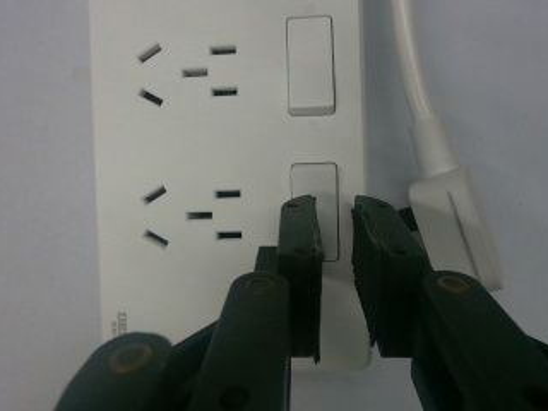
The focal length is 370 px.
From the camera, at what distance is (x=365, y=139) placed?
11.1 centimetres

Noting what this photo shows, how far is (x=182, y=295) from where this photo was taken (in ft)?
0.391

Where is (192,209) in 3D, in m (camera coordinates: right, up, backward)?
(-0.025, -0.001, -0.118)

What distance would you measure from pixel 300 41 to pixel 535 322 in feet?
0.418

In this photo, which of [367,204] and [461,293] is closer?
[461,293]

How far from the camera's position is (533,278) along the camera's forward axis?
0.127m

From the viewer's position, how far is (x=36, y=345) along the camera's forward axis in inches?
5.98

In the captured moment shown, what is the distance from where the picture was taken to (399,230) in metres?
0.079

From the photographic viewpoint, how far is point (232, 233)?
11.7 cm

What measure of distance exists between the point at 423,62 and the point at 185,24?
0.083 meters

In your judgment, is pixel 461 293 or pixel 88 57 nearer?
pixel 461 293

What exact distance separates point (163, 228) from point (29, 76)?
0.292 ft

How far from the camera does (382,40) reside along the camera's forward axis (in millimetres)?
132

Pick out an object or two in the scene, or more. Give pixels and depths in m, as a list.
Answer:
- power strip [213, 136]: 0.117 m
- white plug [452, 226]: 0.100 m

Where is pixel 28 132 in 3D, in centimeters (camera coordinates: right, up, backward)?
(-9.6, 2.8, -15.1)

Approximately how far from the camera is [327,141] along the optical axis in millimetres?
112

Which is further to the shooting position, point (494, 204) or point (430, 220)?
point (494, 204)

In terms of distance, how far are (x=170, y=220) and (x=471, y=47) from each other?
121 mm
